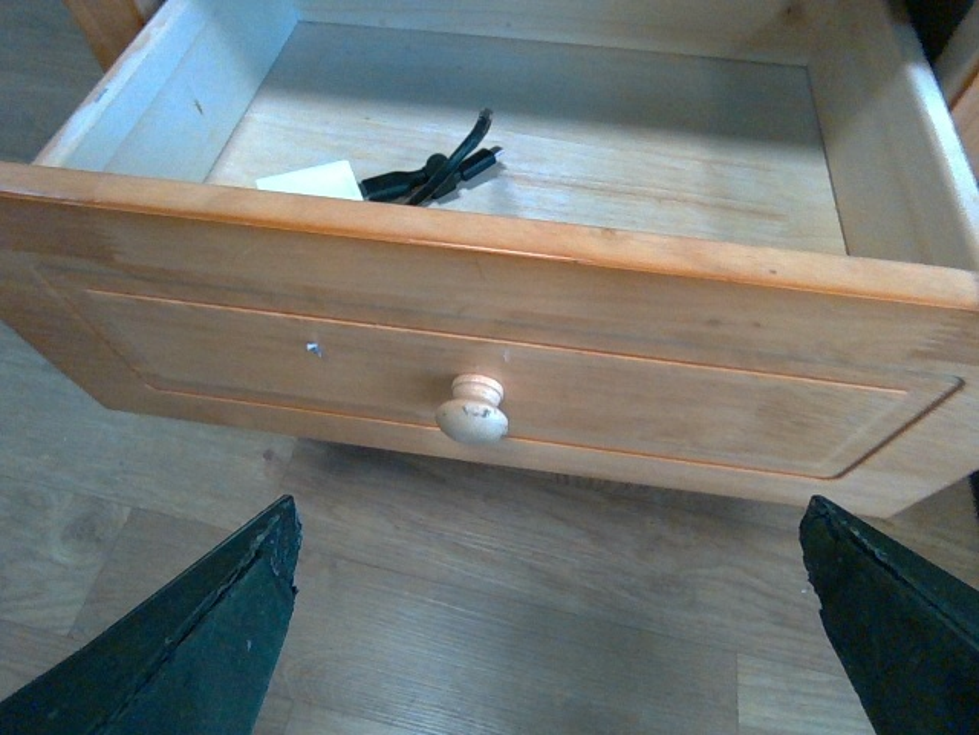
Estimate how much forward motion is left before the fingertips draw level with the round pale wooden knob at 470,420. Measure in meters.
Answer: Roughly 0.093 meters ahead of the tips.
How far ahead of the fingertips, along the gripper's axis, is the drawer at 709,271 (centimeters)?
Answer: Approx. 7.3 centimeters.
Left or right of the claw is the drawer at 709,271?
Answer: I'm going with right.
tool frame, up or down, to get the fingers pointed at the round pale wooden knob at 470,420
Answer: It's down in the gripper's frame.
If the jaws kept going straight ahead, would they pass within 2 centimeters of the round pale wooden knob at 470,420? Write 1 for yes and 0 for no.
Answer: 0
